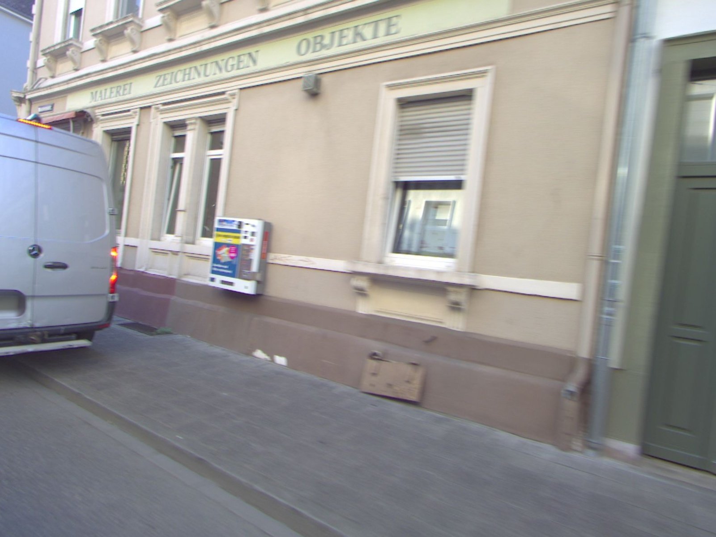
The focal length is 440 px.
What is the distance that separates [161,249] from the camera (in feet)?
26.2

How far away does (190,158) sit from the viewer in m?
7.63

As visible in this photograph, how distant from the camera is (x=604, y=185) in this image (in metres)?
4.08

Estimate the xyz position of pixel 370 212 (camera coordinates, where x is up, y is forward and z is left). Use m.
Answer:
(0.66, 5.49, -0.14)

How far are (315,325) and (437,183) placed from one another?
7.70 ft

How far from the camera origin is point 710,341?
3.84 metres

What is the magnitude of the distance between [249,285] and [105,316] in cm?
182

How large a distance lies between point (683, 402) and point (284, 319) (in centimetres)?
445

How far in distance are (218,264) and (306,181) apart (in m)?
1.81

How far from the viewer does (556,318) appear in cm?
433

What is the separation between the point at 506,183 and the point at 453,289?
119 centimetres

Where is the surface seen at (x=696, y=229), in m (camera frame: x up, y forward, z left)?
(0.32, 3.93, -2.93)

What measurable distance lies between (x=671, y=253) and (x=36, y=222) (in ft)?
20.3

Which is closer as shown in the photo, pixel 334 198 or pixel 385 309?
pixel 385 309

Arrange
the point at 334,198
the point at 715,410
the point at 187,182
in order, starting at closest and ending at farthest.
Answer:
the point at 715,410
the point at 334,198
the point at 187,182

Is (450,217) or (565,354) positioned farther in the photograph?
(450,217)

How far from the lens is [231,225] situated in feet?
21.1

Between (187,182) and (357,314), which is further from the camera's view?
(187,182)

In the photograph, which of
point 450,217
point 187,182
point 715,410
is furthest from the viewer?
point 187,182

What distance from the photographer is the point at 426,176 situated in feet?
17.5

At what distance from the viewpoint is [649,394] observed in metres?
4.00

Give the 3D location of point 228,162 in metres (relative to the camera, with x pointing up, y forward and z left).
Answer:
(1.61, 6.97, 2.05)

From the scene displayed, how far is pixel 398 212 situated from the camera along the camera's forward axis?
563 centimetres
